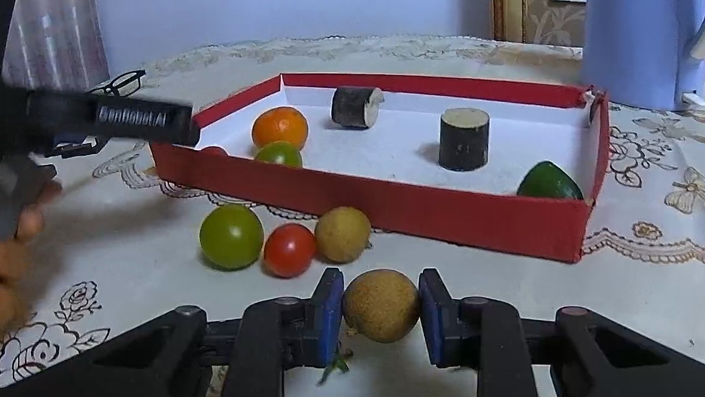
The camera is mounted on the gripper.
Horizontal direction for moving the green tomato at [231, 236] to the tan fruit at [343, 234]? (left/right)
Options: right | left
right
Horizontally in the photo, is the path from the red tomato at [290, 250] to the box at [416, 210] to the right or to the left?
Options: right | left
right
Which way must the brown round fruit at [381, 305] move to reach the green tomato at [231, 236], left or right?
Options: left | right
left
Does the red tomato at [290, 250] come in narrower than 6 centimeters?
Options: Yes | No
Yes
Does the tan fruit at [343, 234] have a width larger than 1 centimeter?
Options: No | Yes
Yes
Depth from the camera, the brown round fruit at [381, 305] as reference: is the green tomato at [231, 236] farther or closer?
Options: closer | farther
farther
